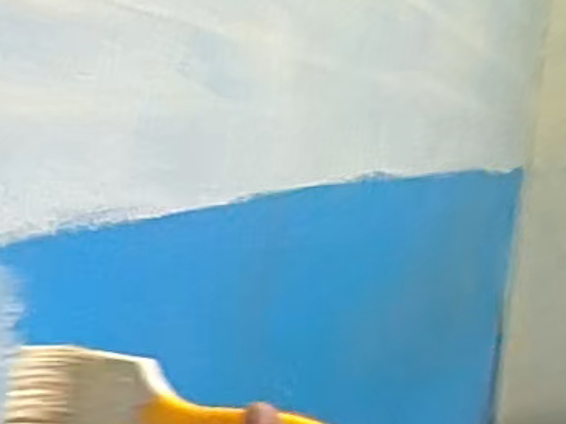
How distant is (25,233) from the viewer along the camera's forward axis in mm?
520

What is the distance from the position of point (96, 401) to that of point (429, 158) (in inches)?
38.50

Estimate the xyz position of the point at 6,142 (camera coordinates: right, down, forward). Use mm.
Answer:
(-152, -38, 504)

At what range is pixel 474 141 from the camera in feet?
5.978

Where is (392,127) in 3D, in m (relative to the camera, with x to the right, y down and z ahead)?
(0.142, -0.109, 1.221)

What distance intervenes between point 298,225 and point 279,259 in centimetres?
4.5

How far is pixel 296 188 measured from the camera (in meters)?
0.946

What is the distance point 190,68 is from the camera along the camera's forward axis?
0.678 metres

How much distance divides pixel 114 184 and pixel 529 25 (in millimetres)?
1498

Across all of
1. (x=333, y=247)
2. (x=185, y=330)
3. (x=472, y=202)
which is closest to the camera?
(x=185, y=330)

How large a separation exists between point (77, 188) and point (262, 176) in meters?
0.287

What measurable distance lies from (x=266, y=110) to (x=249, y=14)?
0.295 feet

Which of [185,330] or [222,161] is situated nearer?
[222,161]

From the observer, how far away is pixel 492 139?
1.887 meters

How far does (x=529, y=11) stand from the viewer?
1.888 metres

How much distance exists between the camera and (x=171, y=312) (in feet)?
2.824

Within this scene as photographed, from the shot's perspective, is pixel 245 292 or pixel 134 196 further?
pixel 245 292

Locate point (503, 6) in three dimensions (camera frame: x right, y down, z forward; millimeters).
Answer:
(409, -379, 1772)

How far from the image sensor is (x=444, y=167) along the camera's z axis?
147.0 cm

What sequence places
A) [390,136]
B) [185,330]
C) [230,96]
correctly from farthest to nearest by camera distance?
[390,136] → [185,330] → [230,96]

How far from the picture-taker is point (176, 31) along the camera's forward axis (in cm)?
65.8

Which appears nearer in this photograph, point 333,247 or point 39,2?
point 39,2

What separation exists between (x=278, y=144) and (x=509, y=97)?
3.916 feet
